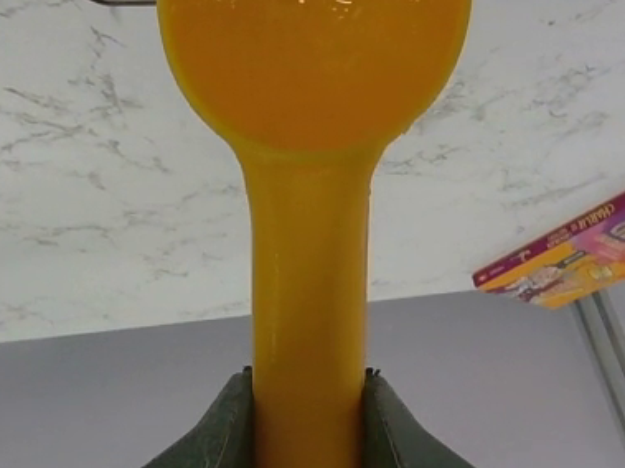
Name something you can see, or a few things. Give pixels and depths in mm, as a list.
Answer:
- orange scoop [314, 15]: 99 mm

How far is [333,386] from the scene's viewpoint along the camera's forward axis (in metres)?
0.115

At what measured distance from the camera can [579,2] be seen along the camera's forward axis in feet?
0.945

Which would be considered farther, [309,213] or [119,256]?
[119,256]

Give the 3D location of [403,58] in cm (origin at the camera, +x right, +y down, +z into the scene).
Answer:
(1.4, -2.7, 10.1)

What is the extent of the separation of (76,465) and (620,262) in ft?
1.592

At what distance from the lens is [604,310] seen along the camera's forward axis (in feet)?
2.196

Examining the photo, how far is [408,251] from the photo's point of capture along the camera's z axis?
19.08 inches

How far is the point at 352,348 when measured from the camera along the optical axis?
0.116m

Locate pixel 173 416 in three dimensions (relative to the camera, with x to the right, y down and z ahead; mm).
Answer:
(-117, 155, 536)

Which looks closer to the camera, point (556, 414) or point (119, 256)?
point (119, 256)

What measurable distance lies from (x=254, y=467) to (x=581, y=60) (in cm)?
28.4

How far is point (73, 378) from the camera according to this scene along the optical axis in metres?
0.535

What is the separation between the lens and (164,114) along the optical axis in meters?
0.296

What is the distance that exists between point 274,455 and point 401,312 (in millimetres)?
521

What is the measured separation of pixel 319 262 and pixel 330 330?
0.012 meters

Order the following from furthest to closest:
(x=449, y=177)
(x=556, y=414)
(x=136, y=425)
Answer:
(x=556, y=414) → (x=136, y=425) → (x=449, y=177)

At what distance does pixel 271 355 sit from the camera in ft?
0.376
